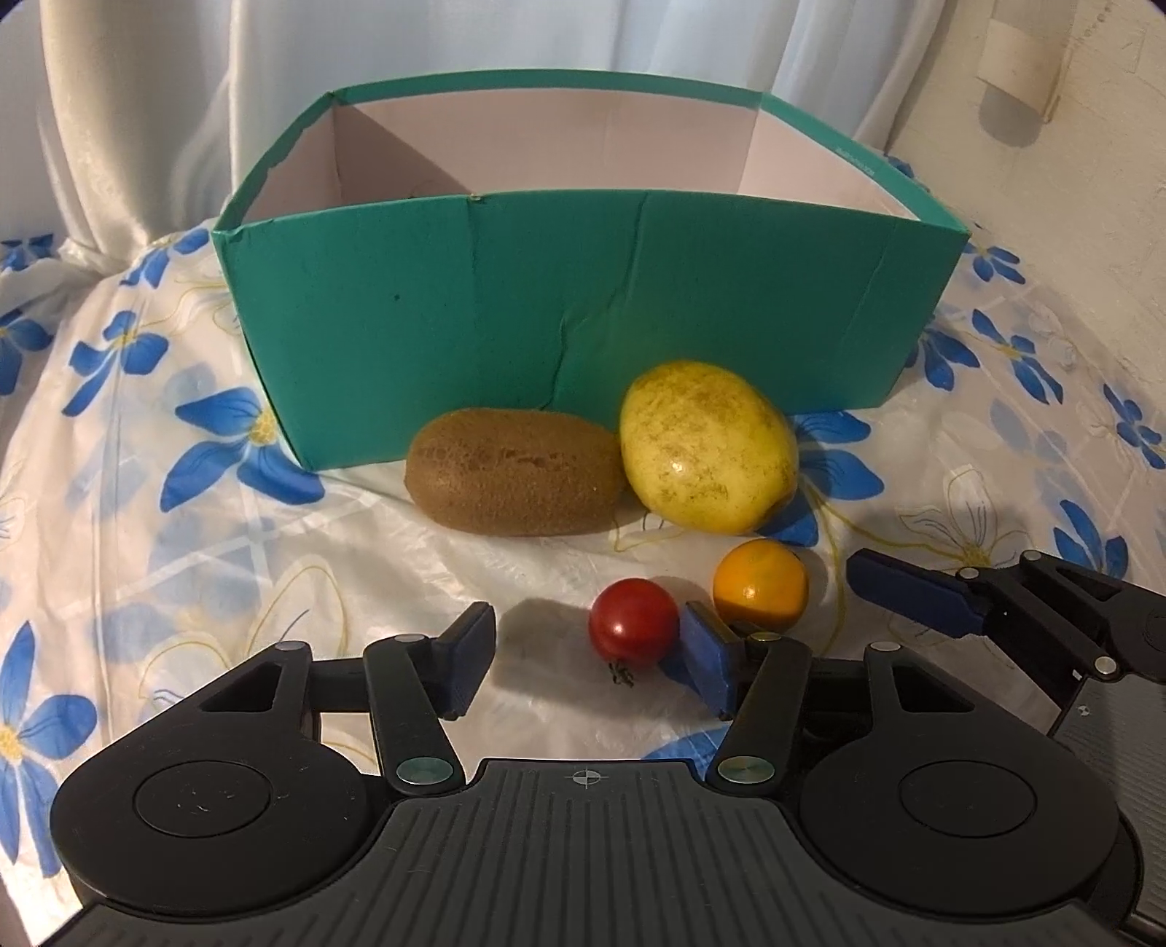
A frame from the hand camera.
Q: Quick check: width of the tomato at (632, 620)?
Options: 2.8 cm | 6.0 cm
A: 2.8 cm
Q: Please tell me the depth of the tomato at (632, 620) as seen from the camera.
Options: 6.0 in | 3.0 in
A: 6.0 in
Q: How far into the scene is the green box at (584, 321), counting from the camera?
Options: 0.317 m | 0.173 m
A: 0.173 m
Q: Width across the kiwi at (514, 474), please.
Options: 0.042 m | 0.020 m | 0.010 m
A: 0.042 m
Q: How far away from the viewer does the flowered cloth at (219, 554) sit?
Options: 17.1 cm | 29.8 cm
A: 17.1 cm
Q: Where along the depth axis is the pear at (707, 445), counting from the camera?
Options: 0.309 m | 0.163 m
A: 0.163 m
